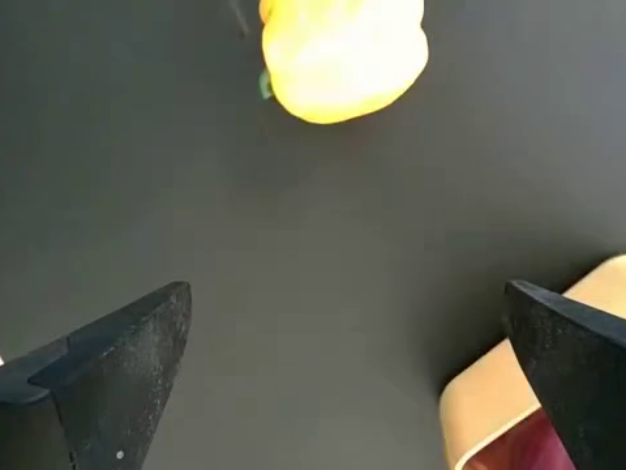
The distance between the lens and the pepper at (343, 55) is 18.9 centimeters.
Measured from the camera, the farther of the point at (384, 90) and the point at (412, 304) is the point at (412, 304).
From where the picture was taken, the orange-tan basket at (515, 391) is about 24.9 centimeters away.
